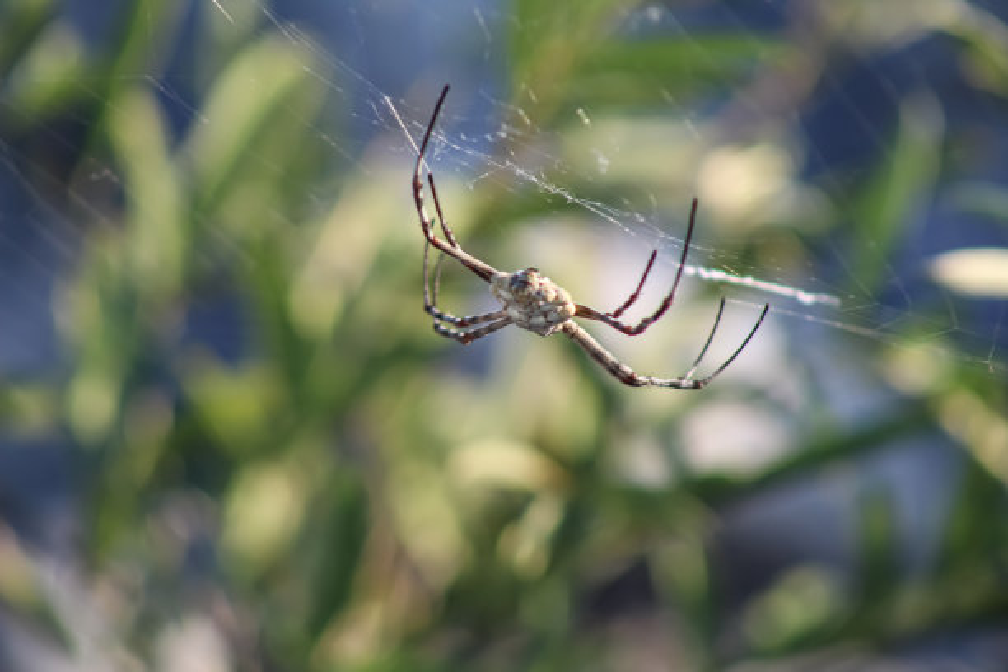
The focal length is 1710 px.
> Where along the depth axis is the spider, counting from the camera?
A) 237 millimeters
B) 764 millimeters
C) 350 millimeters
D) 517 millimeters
A) 237 millimeters
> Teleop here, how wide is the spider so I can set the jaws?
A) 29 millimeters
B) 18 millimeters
A) 29 millimeters
